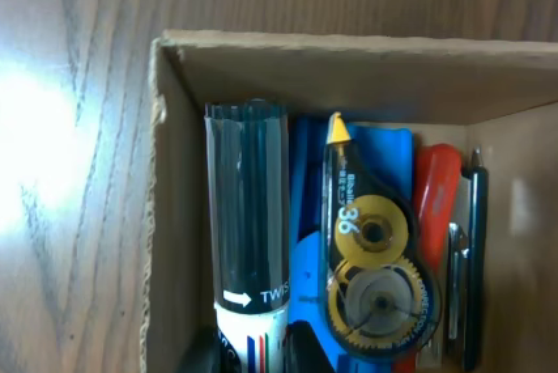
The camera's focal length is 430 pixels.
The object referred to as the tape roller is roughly three inches long.
